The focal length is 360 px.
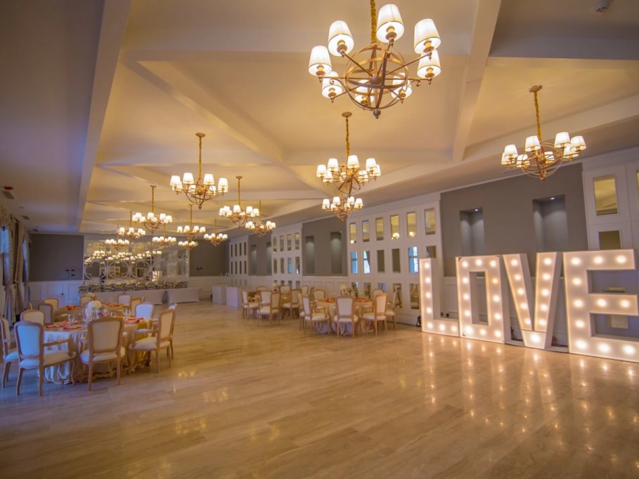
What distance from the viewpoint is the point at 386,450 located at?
303 centimetres

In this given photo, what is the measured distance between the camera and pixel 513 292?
687 cm

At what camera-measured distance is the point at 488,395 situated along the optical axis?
4.24 metres

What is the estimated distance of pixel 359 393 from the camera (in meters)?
4.40

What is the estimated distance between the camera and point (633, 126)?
5145mm

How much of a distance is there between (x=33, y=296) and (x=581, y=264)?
1976cm

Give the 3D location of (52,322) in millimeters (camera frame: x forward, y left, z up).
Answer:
(8192, 6132, -1903)

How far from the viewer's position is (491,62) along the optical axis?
138 inches

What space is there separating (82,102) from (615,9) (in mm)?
5377

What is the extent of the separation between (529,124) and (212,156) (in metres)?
5.35

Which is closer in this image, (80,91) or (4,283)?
(80,91)

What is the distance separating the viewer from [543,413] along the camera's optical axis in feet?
12.0

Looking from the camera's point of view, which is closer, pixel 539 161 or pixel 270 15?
pixel 270 15

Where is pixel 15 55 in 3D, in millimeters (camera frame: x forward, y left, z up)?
(3160, 2692, 1624)

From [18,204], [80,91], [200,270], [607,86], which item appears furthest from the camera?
[200,270]

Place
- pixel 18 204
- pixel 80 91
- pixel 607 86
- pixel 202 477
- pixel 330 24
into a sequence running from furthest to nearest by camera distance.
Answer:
pixel 18 204, pixel 607 86, pixel 80 91, pixel 330 24, pixel 202 477

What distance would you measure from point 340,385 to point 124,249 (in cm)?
1664

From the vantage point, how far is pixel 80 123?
15.2 feet

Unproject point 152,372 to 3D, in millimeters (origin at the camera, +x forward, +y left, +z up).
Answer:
(5614, 2636, -2093)

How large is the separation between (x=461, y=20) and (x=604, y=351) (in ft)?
18.6

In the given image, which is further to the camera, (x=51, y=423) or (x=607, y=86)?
(x=607, y=86)

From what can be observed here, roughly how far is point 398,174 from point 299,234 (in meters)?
6.70

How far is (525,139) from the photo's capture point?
19.0 ft
